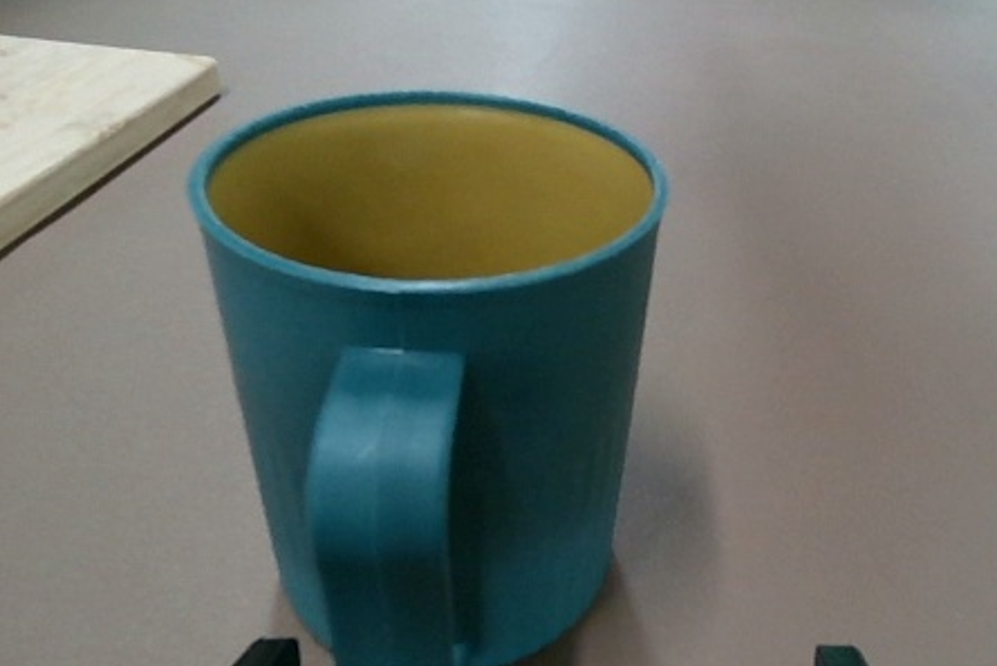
Query: I'd like to know the width of the cup. I need it in centimeters. Round it.
Result: 7
Query: What is the longest dimension of the cup, in centimeters? Round it.
Result: 12
Query: What's the camera depth reading for the cup, in centimeters? Round it.
Result: 12
